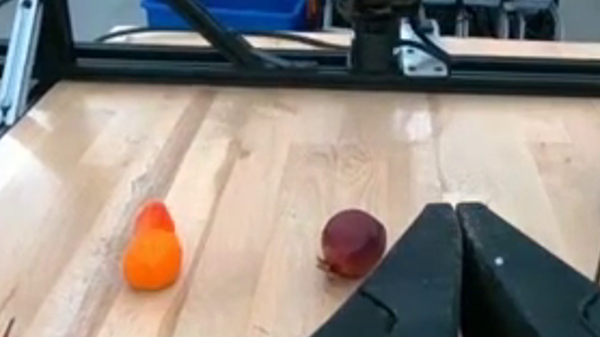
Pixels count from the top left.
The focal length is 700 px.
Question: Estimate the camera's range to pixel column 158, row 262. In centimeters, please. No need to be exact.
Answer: That's 50 cm.

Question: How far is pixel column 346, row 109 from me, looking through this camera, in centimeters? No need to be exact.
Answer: Somewhere near 75 cm.

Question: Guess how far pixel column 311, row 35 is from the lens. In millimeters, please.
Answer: 912 mm or so.

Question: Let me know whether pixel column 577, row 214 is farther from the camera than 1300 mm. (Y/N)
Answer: N

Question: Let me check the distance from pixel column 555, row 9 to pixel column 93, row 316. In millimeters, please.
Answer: Estimated: 2254 mm.

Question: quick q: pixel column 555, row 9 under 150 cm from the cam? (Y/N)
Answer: N

